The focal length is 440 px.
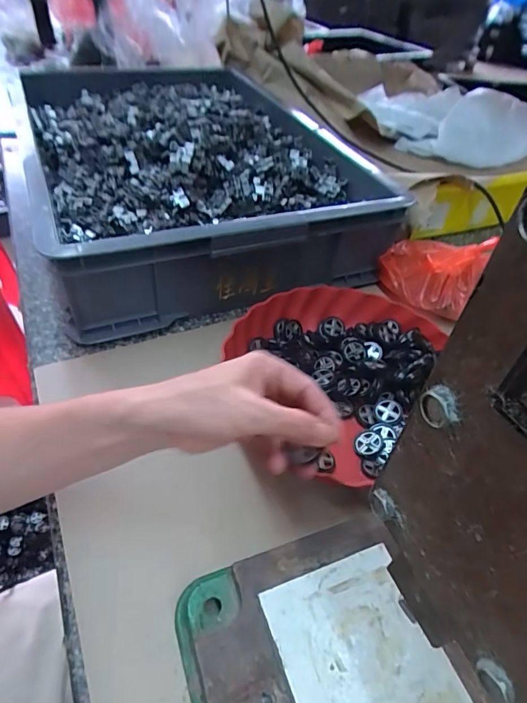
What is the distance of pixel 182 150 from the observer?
0.614m

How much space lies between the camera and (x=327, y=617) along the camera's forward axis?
0.270m

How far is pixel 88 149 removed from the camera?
61.5cm

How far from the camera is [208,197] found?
0.635 meters

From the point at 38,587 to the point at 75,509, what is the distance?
19.7 cm

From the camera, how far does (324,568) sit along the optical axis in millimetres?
290

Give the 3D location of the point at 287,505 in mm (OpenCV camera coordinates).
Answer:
(21, 132, 380)

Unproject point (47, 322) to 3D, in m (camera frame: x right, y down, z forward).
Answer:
(-0.243, -0.032, 0.498)

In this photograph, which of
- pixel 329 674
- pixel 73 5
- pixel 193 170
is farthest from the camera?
pixel 73 5

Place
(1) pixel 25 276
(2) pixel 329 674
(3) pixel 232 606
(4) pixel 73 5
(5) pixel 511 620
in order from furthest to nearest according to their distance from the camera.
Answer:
(4) pixel 73 5 > (1) pixel 25 276 > (3) pixel 232 606 > (2) pixel 329 674 > (5) pixel 511 620

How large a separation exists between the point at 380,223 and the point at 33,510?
3.134 feet

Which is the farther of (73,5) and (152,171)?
(73,5)

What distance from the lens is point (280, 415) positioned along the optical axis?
0.912ft

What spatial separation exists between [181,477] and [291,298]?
0.232 meters

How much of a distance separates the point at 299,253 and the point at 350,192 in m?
0.164

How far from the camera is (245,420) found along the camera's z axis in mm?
272

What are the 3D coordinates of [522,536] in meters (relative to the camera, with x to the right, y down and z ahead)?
(0.061, 0.044, 0.105)

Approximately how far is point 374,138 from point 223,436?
2.420 feet

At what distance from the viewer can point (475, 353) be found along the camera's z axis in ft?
0.345

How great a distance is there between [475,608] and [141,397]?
0.703 ft

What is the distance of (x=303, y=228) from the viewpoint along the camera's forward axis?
475 millimetres

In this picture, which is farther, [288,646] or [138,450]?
[138,450]

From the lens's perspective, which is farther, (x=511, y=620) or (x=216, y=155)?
(x=216, y=155)
